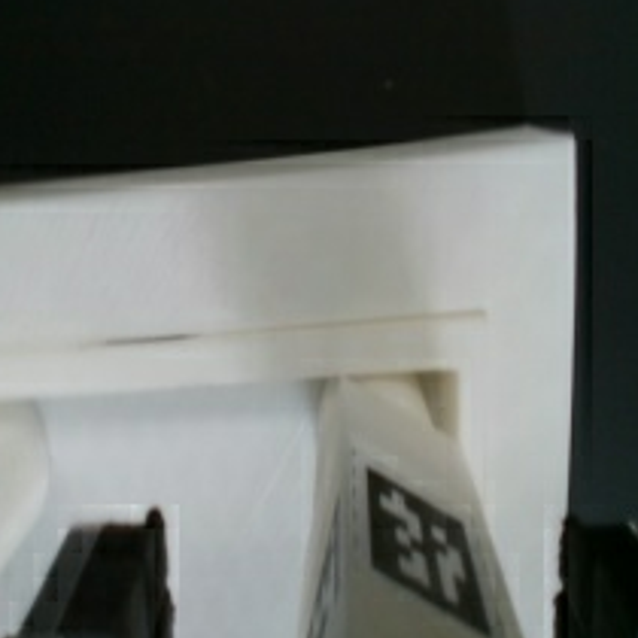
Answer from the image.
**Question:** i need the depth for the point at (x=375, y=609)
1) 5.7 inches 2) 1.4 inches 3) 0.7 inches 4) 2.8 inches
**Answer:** 4)

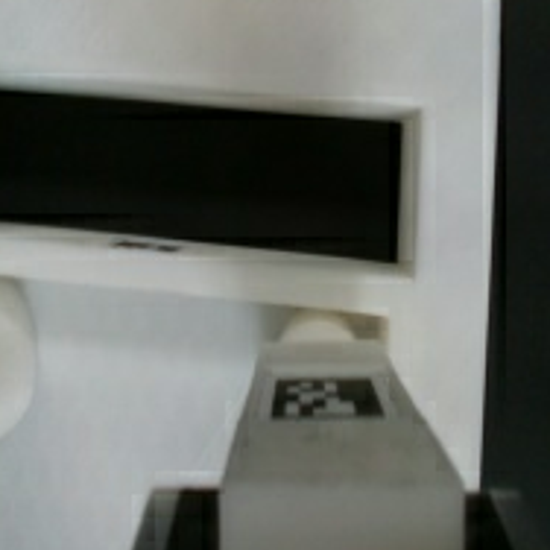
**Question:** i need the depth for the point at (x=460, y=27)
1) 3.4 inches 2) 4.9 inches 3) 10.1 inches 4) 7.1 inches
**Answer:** 2)

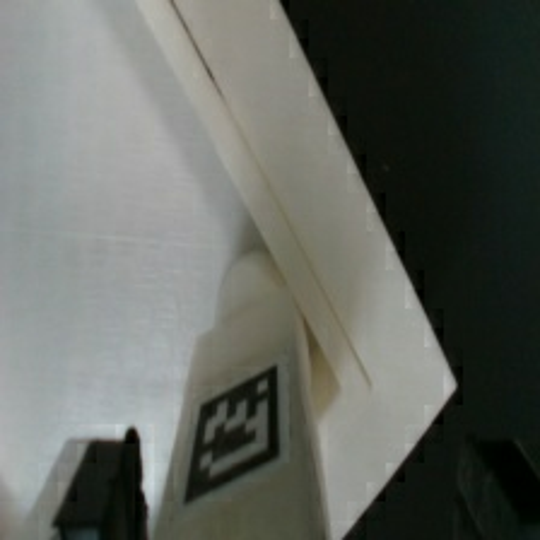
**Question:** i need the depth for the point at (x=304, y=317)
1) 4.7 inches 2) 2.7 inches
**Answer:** 1)

